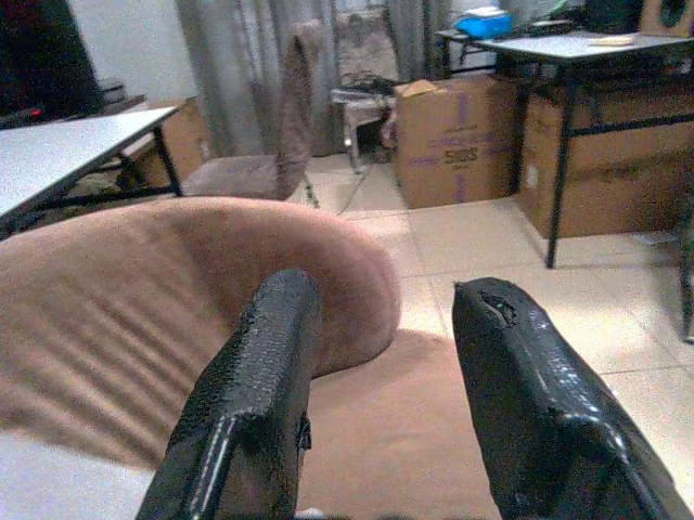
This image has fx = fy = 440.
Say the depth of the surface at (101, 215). Maybe 62.8 cm.
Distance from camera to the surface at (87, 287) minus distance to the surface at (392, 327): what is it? Depth difference is -24.5 cm.
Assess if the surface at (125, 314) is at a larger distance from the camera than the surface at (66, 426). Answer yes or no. Yes
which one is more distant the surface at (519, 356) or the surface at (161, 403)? Farther: the surface at (161, 403)
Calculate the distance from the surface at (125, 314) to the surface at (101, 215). It's about 16.6 cm.
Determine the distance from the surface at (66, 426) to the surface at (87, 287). About 16.4 cm.
